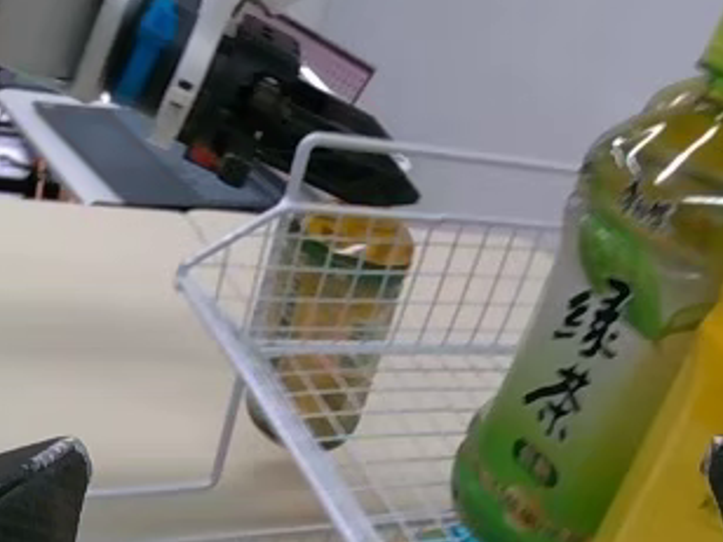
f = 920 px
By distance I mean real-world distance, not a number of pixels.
distance from the spot at (573, 357) to the spot at (686, 315) is roughly 3.1 centimeters
The camera's distance to the spot at (275, 99) comes out to 37.3 centimeters.
The spot at (224, 130) has a depth from the camera of 37.2 centimeters.
Between the spot at (3, 421) and the spot at (686, 315), the greater distance from the camera belongs to the spot at (3, 421).
The distance between the lens and the spot at (552, 364) is 23.4 centimeters.
The camera depth at the spot at (461, 519) is 26.5 centimeters.
The camera is separated from the spot at (573, 357) by 22.9 centimeters.
